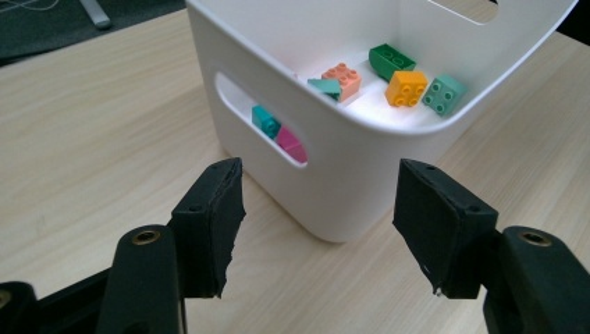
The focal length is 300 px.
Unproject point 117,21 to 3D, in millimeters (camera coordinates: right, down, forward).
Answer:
(-860, -705, 1450)

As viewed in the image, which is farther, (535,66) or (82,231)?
(535,66)

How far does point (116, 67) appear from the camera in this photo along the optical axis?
13.56 inches

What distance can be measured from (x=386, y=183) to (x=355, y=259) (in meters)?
0.099

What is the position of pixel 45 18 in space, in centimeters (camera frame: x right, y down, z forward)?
(-117.9, -70.0, 141.6)

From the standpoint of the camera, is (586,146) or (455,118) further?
(586,146)

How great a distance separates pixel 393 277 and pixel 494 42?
242 mm

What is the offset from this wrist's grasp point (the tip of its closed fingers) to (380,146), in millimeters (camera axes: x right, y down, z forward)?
(28, -16, 18)

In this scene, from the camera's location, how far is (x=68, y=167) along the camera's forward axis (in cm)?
26.6

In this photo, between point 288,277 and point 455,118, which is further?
point 288,277

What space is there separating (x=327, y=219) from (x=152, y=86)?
250 mm

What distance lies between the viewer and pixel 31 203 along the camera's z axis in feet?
0.804

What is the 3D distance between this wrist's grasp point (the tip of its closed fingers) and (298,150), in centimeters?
14.6

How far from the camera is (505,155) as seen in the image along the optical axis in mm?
314

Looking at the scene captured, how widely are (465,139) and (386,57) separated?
12.7 centimetres

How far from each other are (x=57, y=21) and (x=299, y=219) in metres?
1.777

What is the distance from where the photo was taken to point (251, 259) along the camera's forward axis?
23.3cm

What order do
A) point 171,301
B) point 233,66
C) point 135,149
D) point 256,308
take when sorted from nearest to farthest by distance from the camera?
point 171,301
point 233,66
point 256,308
point 135,149

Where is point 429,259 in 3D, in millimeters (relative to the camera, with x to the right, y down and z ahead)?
(35, 24, 79)

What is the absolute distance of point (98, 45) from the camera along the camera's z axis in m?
0.366

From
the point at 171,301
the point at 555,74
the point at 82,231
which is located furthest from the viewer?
the point at 555,74

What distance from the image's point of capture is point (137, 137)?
29.1 cm

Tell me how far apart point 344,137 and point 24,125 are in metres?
0.323

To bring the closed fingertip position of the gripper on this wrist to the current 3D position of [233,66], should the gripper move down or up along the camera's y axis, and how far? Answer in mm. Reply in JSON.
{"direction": "up", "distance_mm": 65}

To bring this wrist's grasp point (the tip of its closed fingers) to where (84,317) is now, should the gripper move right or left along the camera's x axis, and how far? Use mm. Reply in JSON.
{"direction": "left", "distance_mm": 51}

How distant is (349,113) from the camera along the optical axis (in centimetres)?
12.6

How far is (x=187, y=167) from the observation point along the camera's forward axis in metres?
0.275
